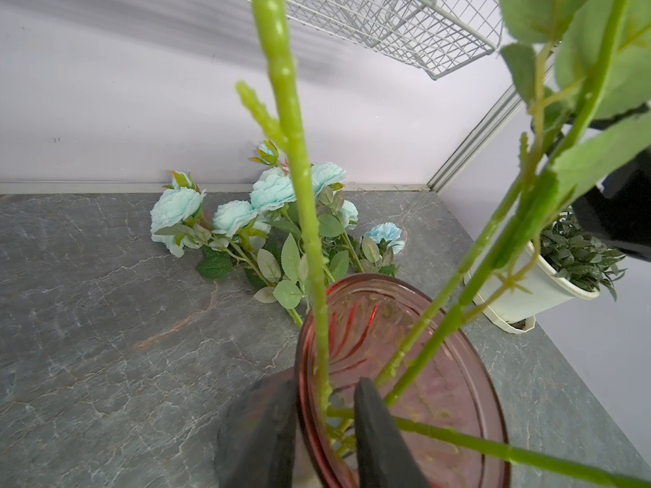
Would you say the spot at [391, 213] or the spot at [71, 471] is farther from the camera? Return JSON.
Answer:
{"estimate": "spot at [391, 213]"}
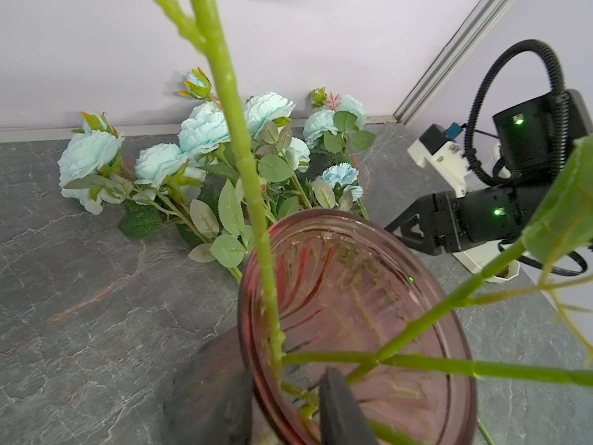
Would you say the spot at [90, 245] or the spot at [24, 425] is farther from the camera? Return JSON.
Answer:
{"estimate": "spot at [90, 245]"}
